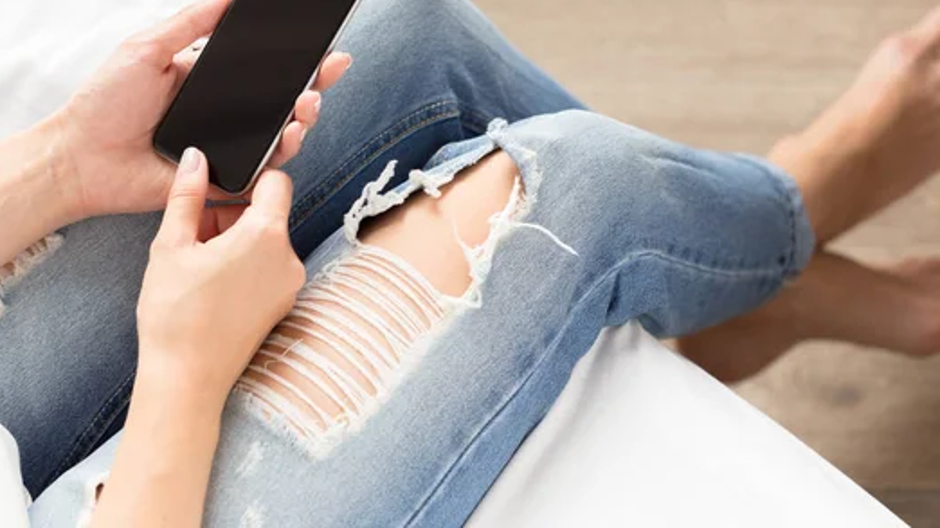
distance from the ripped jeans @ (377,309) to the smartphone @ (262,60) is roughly 16.0 cm
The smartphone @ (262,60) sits 91.4 cm from the camera.
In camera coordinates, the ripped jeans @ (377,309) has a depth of 87.6 cm.
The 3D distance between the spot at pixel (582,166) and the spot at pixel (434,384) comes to 15.0 cm.
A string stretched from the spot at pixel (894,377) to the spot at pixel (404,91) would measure 50.6 cm.
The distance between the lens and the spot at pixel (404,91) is 96.4 cm.
